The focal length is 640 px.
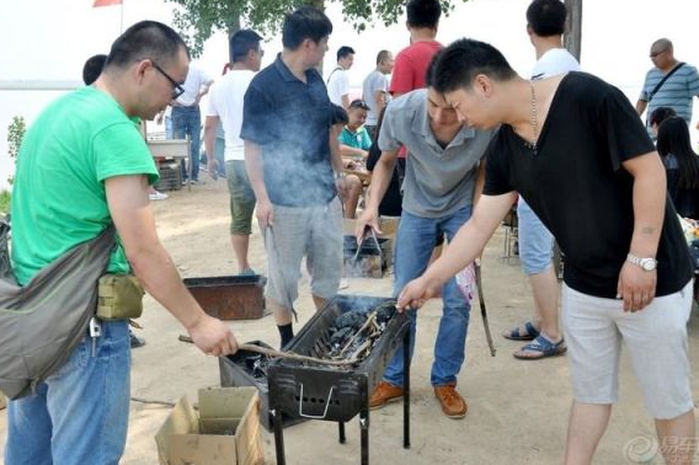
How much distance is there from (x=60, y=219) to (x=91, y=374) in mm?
539

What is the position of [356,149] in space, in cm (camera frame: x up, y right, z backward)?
(114, 9, -877)

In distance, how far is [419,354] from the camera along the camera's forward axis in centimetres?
487

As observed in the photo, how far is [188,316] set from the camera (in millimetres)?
2339

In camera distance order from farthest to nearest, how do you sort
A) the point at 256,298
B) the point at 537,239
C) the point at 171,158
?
the point at 171,158 → the point at 256,298 → the point at 537,239

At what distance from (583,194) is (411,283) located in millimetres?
1063

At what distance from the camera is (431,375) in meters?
4.22

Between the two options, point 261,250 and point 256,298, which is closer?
point 256,298

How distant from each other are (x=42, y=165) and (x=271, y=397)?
4.56 ft

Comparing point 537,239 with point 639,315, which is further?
point 537,239

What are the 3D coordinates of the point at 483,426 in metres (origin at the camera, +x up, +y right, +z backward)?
(-1.16, 0.80, -3.85)

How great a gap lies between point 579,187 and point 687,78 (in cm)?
579

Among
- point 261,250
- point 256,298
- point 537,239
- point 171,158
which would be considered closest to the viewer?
point 537,239

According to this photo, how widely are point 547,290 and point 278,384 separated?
243 centimetres

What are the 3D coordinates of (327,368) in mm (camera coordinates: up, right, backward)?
(-582, -92, -2749)

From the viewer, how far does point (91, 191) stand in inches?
80.9

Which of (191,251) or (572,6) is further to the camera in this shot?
(191,251)

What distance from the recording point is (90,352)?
2.18 m

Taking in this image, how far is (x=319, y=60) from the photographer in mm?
4297

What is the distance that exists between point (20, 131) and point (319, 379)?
10949 millimetres

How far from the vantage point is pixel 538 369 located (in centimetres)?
453

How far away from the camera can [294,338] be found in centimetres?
320

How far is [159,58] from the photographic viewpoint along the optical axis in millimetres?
2198
